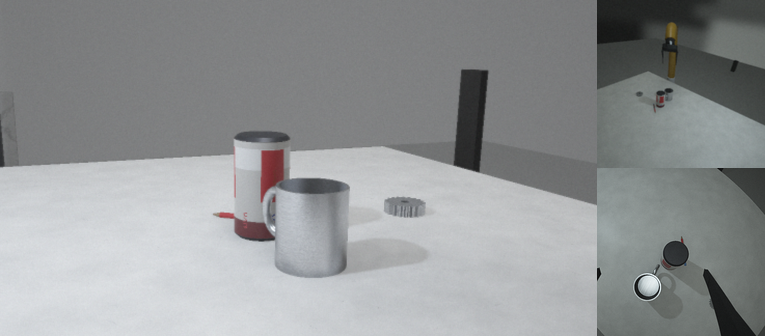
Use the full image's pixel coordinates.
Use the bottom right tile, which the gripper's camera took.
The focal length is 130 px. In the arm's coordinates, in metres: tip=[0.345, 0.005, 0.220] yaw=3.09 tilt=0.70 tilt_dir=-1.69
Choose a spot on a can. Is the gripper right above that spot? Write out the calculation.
Can: pixel (674, 255)
Where the gripper would land if lowered vertically: (653, 278)
Gap right in the picture ≈ 0.052 m
Gap up in the picture ≈ 0.055 m
Picture right, in the arm's axes = (cos(yaw), sin(yaw)) = (cos(3.09), sin(3.09)) = (-0.999, 0.052)
Picture up, in the arm's axes = (-sin(yaw), cos(yaw)) = (-0.052, -0.999)
Move = gap right · picture right + gap up · picture up = 0.052 · (-0.999, 0.052) + 0.055 · (-0.052, -0.999) = (-0.055, -0.052) m
Target = tip + move = (0.345, 0.005) + (-0.055, -0.052) = (0.290, -0.047) m
Length of the move = √((-0.055)² + (-0.052)²) = 0.076 m
Lined up (within 0.02 m)? 0.076 ≥ 0.02, so no
